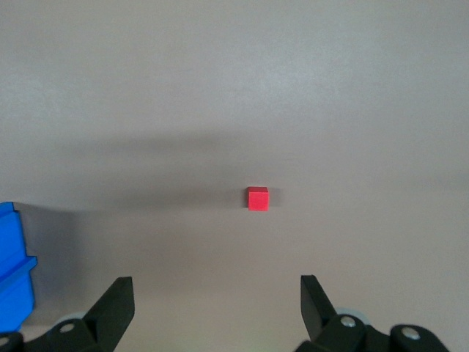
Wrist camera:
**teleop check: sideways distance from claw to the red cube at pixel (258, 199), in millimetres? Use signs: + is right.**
54

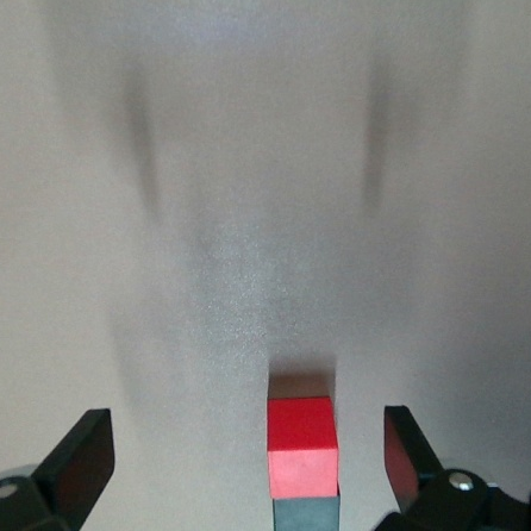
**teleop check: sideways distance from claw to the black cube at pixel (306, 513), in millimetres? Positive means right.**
26

